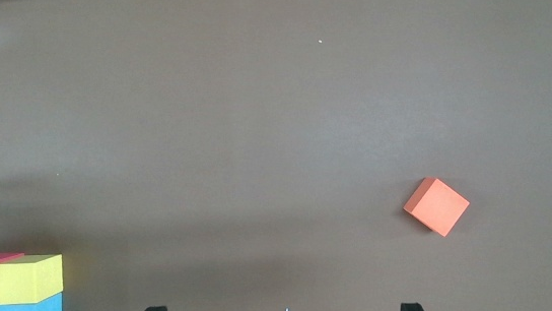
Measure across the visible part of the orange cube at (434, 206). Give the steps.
True size: about 6.3 cm
Opposite edges: (423, 222), (450, 187)
Apparent size = sqrt((450 - 423)^2 + (222 - 187)^2) = 44 px
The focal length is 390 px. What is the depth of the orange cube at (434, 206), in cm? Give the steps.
Distance from the camera = focal length * true size / apparent size = 390 * 6.3 / 44 = 55.8 cm
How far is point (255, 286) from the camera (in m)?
0.625
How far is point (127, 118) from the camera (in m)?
0.633
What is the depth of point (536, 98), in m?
0.611
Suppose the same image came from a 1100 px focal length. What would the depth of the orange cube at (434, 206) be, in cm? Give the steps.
Distance from the camera = focal length * true size / apparent size = 1100 * 6.3 / 44 = 157.5 cm
